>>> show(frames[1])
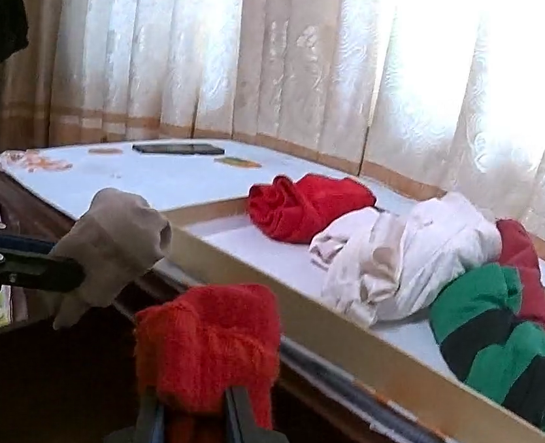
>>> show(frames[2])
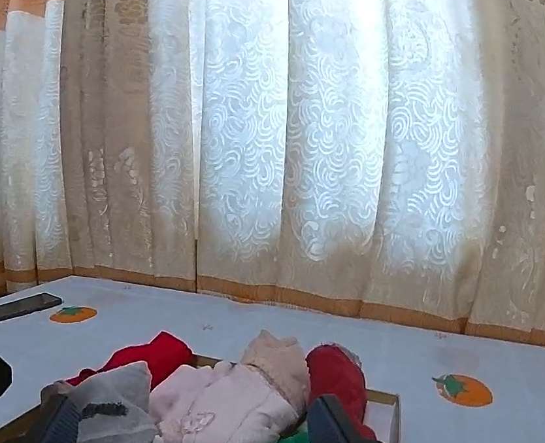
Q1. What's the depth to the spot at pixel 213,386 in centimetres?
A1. 29.1

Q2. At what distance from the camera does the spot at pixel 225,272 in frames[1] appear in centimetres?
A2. 25.6

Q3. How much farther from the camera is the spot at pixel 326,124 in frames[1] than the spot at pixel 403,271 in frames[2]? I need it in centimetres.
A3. 14.8

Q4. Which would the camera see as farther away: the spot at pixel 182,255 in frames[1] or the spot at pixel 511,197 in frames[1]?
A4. spot at pixel 511,197 in frames[1]

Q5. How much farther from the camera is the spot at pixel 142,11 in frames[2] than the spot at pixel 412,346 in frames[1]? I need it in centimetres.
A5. 52.3

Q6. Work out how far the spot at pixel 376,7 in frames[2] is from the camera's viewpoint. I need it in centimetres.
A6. 65.6

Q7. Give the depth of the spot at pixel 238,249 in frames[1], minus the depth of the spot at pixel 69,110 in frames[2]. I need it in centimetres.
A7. -49.1

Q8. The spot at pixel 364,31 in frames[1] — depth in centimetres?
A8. 74.8

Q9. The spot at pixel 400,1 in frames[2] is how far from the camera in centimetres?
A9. 63.7

